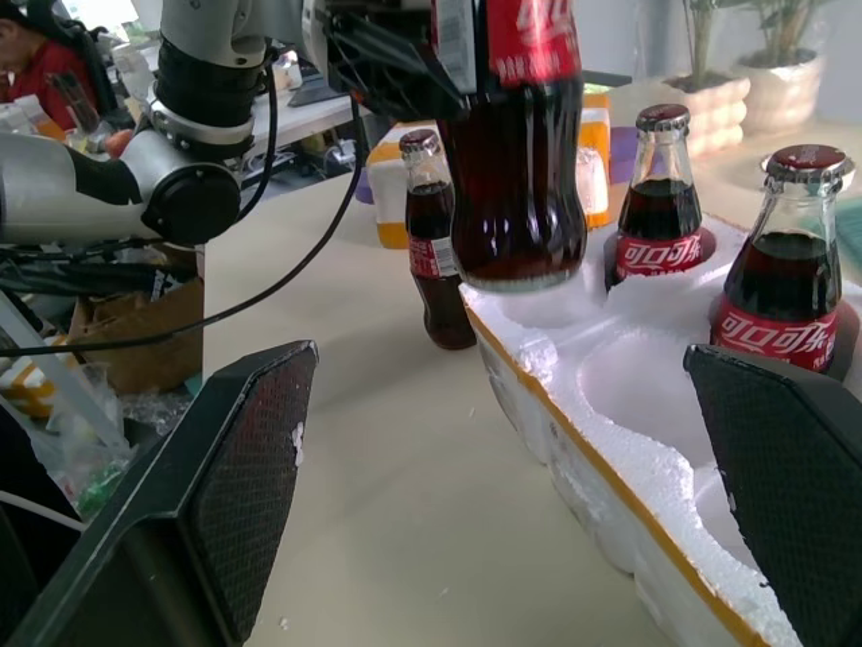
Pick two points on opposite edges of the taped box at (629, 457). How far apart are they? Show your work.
Actual span ≈ 23.1 cm
Opposite edges: (598, 229), (652, 617)
Apparent span = sqrt((652 - 598)^2 + (617 - 229)^2) = 392 px
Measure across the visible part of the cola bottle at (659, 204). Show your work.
Actual span ≈ 9.6 cm
Opposite edges: (659, 105), (659, 274)
Apparent span = 274 - 105 = 169 px
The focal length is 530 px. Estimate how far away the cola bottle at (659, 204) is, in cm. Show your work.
Depth = focal length * actual span / apparent span = 530 * 9.6 / 169 = 30.1 cm
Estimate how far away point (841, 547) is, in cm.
6.2
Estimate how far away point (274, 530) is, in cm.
7.6
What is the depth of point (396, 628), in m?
0.276
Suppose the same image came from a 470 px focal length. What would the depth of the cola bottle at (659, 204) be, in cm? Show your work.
Depth = focal length * actual span / apparent span = 470 * 9.6 / 169 = 26.7 cm
